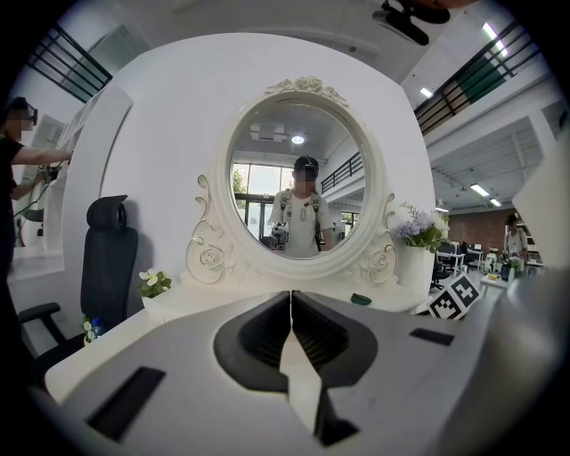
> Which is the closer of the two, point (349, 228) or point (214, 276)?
point (214, 276)
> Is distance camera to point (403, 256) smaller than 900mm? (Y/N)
Y.
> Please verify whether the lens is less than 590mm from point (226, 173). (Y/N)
Y.
